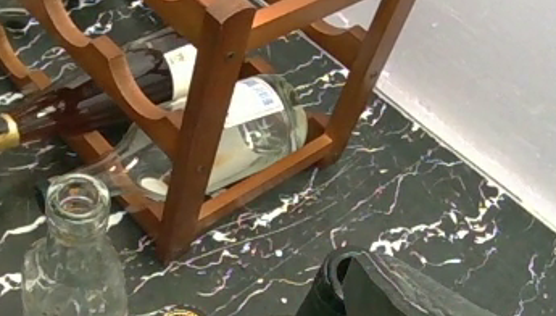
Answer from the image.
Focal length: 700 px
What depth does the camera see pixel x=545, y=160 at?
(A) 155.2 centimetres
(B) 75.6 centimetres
B
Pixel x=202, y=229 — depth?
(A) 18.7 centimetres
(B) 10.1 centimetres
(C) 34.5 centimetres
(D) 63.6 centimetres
D
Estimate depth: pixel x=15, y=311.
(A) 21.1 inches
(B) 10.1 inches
A
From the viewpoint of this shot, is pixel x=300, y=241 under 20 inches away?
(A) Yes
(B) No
B
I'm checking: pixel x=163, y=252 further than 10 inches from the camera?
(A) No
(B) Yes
B
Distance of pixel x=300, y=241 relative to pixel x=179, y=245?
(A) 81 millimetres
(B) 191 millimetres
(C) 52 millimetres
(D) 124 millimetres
D
